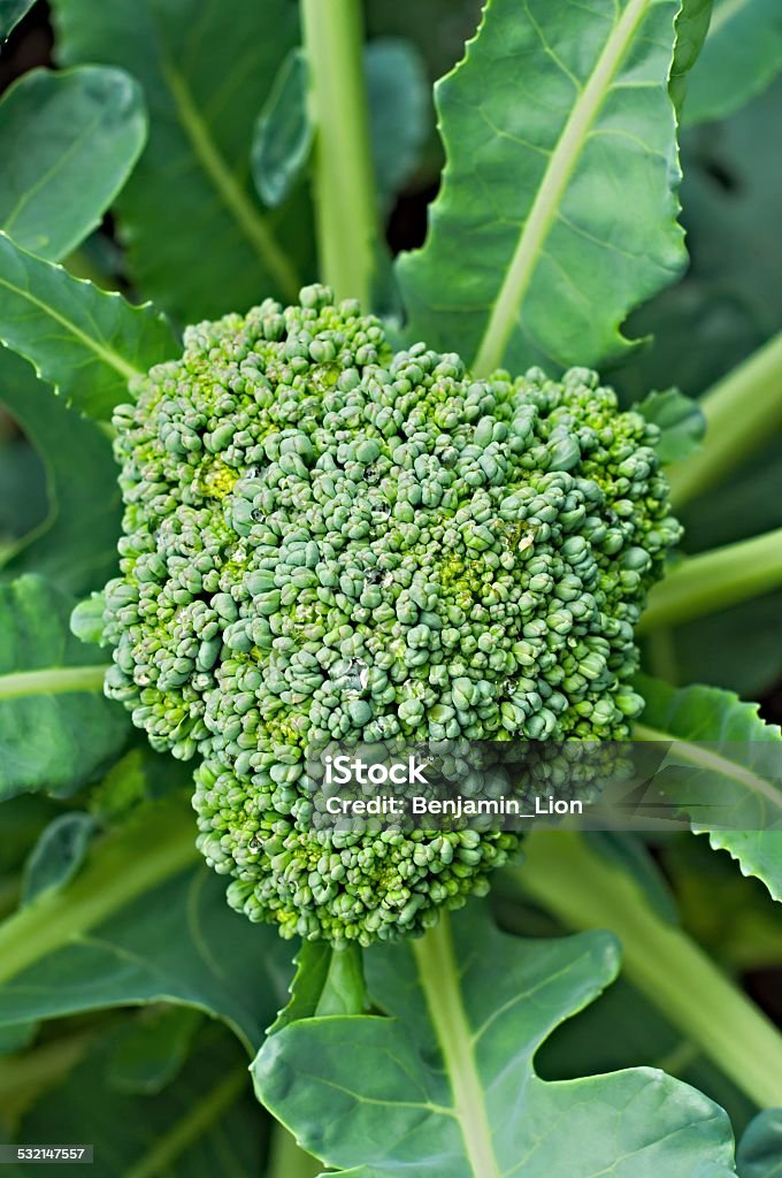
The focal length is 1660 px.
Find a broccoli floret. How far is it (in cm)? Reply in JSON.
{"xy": [369, 588], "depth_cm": 31.5}
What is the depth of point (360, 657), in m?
0.315
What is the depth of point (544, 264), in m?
0.347
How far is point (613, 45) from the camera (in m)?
0.328
